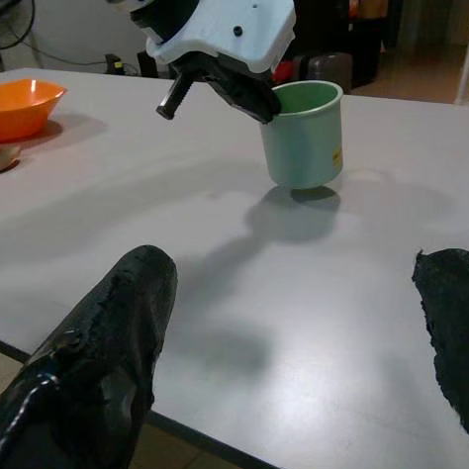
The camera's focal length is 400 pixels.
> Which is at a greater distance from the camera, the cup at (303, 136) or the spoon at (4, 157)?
spoon
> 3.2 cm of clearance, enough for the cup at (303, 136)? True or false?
False.
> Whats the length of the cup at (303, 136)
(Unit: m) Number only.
0.107
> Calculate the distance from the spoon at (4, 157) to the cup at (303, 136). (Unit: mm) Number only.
431
